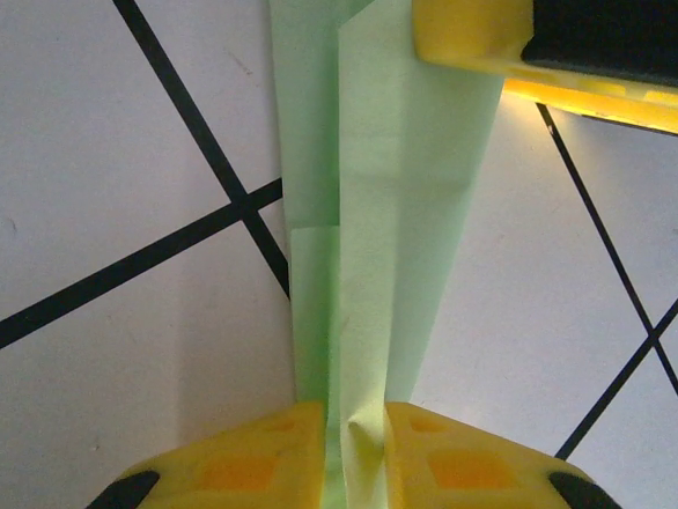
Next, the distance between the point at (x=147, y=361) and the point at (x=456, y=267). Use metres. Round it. My estimate is 0.08 metres.
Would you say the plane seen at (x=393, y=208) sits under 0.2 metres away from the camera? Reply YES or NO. YES
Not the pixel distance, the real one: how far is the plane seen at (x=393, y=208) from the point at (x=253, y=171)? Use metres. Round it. My estimate is 0.03 metres.
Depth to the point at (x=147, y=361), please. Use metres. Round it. Estimated at 0.08 metres.
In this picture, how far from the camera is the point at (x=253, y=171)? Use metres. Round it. Somewhere near 0.10 metres.
